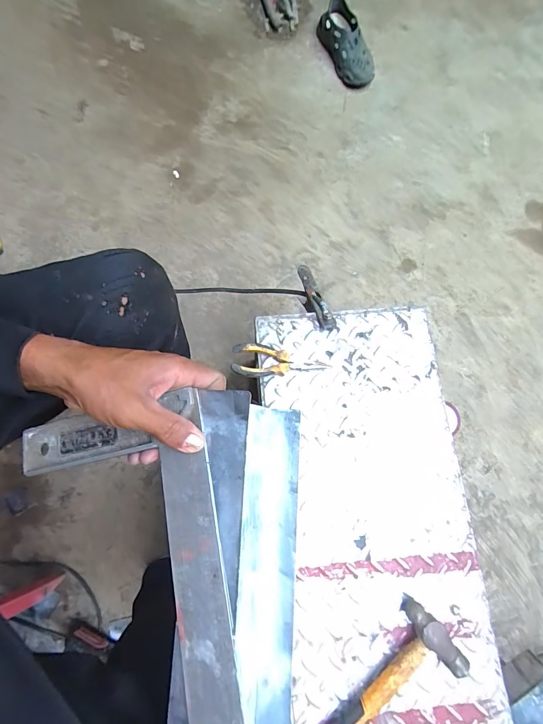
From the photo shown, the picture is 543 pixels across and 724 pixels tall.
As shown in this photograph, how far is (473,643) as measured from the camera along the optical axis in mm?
483

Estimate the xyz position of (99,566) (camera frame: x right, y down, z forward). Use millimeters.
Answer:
(-375, 445, 754)

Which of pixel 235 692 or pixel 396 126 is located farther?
pixel 396 126

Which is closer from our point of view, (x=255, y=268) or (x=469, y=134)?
(x=255, y=268)

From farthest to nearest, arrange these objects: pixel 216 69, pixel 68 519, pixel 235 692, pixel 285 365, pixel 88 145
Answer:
pixel 216 69 > pixel 88 145 > pixel 68 519 > pixel 285 365 > pixel 235 692

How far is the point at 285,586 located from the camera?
1.600 ft

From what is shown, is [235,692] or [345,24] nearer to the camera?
[235,692]

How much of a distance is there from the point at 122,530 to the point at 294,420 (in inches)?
20.59

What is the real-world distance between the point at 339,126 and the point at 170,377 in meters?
1.101

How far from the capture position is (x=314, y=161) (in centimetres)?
102.0

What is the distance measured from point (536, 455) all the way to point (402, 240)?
2.134 ft

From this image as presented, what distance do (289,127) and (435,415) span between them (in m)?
0.940

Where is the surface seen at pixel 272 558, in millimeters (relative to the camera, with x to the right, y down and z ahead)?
(1, 280, 493)

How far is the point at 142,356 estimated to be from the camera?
0.282 meters

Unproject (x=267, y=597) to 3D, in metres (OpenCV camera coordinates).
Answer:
(-0.006, 0.326, 0.479)

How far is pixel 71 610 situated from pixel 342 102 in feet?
4.991

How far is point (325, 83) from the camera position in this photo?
1.091 m

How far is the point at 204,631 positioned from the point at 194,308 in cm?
74.3

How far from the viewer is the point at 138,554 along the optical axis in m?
0.767

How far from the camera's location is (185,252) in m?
0.932

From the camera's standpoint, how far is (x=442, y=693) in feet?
1.533

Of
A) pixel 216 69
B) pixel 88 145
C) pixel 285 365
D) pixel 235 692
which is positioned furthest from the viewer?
pixel 216 69

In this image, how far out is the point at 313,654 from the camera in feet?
1.555
